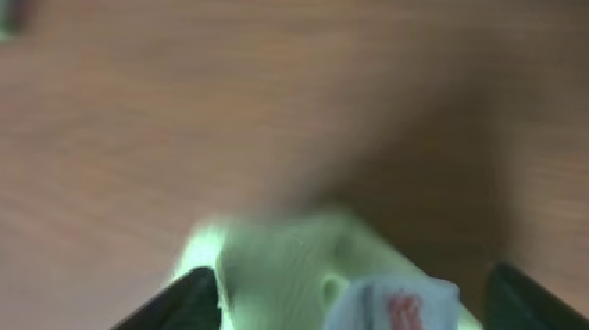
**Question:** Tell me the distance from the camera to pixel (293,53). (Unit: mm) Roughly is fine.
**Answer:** 279 millimetres.

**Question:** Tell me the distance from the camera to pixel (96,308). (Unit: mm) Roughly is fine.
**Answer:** 318 millimetres.

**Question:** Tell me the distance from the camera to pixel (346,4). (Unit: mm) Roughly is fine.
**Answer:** 269 millimetres.

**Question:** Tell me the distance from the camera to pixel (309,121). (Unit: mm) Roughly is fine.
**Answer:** 273 millimetres.

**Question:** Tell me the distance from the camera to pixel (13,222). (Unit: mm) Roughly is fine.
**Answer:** 349 millimetres.

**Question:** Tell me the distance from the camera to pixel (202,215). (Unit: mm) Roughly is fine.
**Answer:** 294 millimetres.

